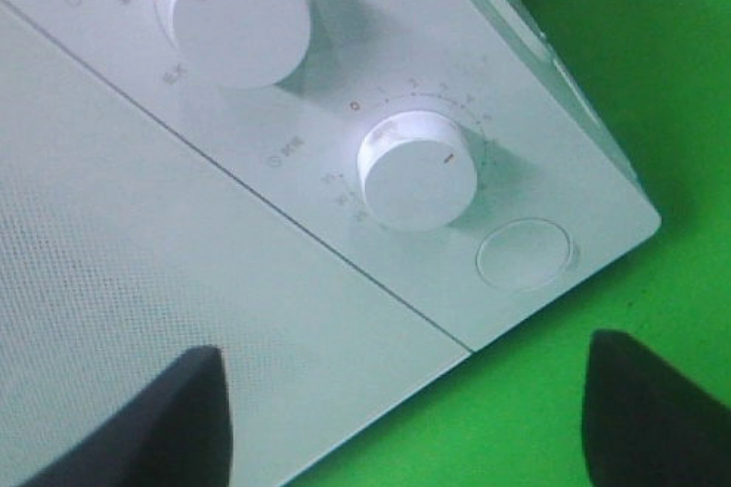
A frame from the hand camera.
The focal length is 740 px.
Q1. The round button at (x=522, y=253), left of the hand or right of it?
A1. right

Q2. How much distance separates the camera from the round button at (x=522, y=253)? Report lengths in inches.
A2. 10.7

